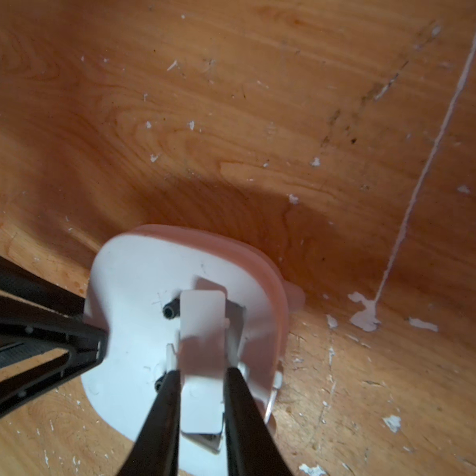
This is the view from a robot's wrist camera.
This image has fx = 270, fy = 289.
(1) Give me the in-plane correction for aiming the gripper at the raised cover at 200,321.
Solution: Left 0.002 m, then up 0.017 m.
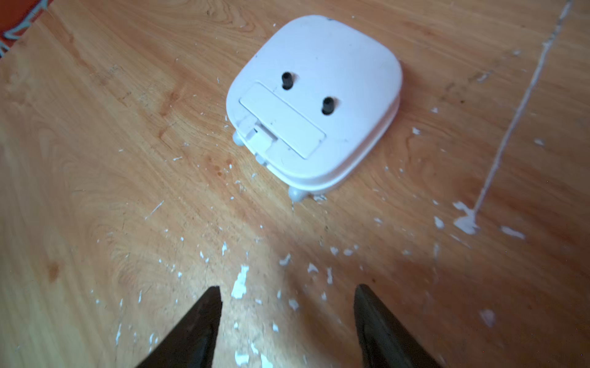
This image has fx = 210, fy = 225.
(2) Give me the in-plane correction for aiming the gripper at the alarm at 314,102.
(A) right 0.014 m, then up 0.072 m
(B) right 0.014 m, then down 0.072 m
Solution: A
